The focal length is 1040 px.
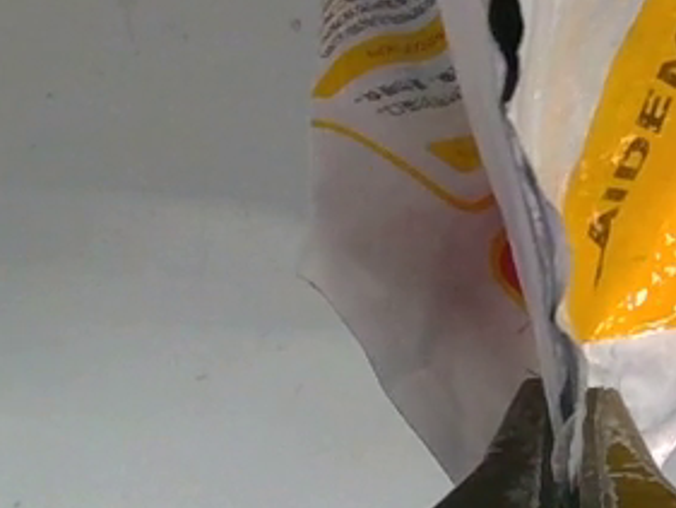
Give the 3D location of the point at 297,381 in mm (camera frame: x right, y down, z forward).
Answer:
(-14, 50, 422)

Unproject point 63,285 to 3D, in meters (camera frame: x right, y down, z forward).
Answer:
(-0.108, 0.013, 0.463)

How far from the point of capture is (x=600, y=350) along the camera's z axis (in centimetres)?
13.0

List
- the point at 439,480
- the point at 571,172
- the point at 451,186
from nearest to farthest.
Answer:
the point at 571,172 → the point at 451,186 → the point at 439,480

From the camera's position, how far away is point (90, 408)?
1.522 ft

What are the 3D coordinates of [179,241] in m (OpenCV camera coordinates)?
(-0.060, -0.005, 0.438)

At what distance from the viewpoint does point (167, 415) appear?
44.9 cm

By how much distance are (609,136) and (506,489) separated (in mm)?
47

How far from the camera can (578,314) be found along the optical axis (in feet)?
0.42

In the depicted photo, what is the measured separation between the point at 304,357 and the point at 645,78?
0.31 m

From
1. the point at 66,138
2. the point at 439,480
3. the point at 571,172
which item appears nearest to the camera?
the point at 571,172

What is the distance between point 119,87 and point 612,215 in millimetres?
342

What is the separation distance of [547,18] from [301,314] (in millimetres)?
313

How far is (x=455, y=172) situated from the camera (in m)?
0.15

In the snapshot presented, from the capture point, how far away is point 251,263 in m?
0.43

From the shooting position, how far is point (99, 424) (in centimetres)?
46.3

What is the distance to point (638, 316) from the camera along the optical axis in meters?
0.13

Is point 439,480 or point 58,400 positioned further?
point 58,400

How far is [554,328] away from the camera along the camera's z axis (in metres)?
0.12

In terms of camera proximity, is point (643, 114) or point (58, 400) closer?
point (643, 114)

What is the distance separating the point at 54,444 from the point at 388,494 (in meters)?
0.15

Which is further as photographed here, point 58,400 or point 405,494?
point 58,400

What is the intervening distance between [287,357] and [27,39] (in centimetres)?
16.6
